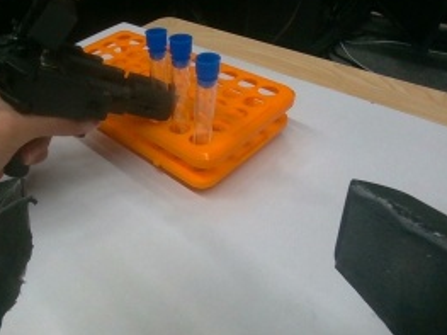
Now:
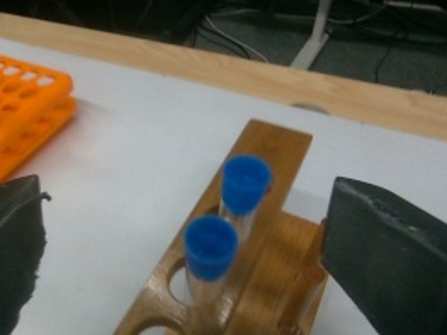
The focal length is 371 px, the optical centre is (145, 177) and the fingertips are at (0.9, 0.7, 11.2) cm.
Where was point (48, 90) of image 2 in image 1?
[273, 102]
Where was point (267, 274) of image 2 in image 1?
out of view
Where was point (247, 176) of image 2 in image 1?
out of view
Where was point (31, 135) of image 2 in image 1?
[249, 144]
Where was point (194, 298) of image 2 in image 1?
out of view
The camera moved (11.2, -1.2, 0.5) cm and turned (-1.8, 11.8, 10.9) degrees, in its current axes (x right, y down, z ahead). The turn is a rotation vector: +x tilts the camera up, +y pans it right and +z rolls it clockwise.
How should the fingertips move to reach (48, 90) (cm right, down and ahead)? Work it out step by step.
In image 1: (273, 102)
Lens distortion: small
Without the rotation = (273, 102) rotated by (1.8, -11.8, -10.9) degrees = (176, 78)
Parallax in x = 176 - 48 = 128 px
Pixels from centre = 176 - 145 = 31 px
Depth = (focal length * move right - pixels from centre * move ahead) / parallax = (371 * 11.2 - 31 * 0.5) / 128 = (4155.2 - 15.5) / 128 = 4139.7 / 128 = 32.3 cm
Right of the camera = (x - centre x) * depth / focal length = (48 - 145) * 32.3 / 371 = -8.4 cm
Down from the camera = (y - centre y) * depth / focal length = (90 - 177) * 32.3 / 371 = -7.6 cm
From the fingertips = (right, down, depth) - fingertips = (-8.4, -7.6, 32.3) - (0.9, 0.7, 11.2) = (-9.3, -8.3, 21.1) cm
Between the fingers? no
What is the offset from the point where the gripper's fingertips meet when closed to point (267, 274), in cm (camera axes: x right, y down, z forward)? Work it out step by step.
In image 1: out of view, so can't triangulate
Estimated depth ~ 21.9 cm
Right of the camera = (x - centre x) * depth / focal length = (267 - 145) * 21.9 / 371 = 7.2 cm
Down from the camera = (y - centre y) * depth / focal length = (274 - 177) * 21.9 / 371 = 5.7 cm
From the fingertips = (right, down, depth) - fingertips = (7.2, 5.7, 21.9) - (0.9, 0.7, 11.2) = (6.3, 5.0, 10.7) cm
Between the fingers? no
